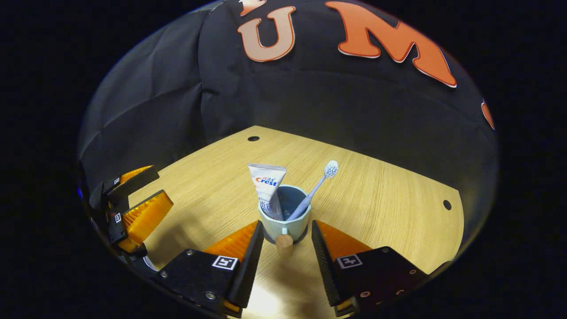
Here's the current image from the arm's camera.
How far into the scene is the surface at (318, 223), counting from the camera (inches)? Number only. 5.2
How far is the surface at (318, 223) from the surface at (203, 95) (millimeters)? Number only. 709
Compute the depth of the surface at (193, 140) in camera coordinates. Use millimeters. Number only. 635
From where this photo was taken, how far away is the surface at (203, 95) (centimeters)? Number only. 51.2
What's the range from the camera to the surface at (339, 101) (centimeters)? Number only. 35.4
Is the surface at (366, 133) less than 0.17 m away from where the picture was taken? nope
